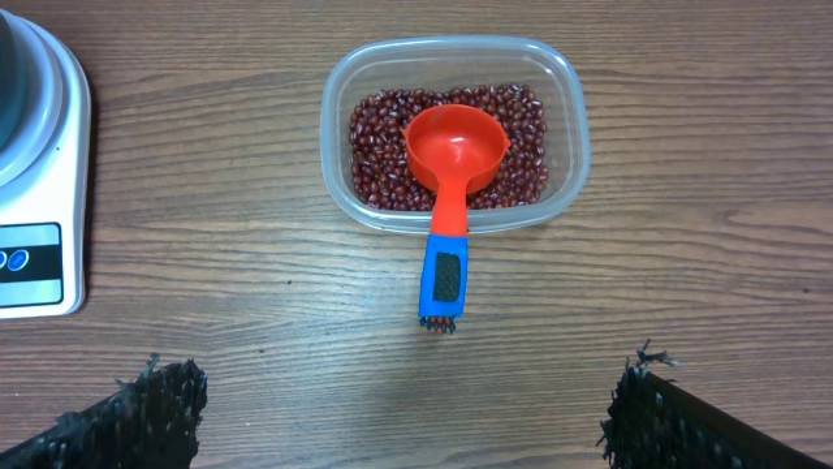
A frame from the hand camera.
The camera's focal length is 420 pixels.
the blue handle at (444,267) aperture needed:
0.022 meters.
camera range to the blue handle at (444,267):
0.216 meters.
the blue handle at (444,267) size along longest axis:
0.043 meters.
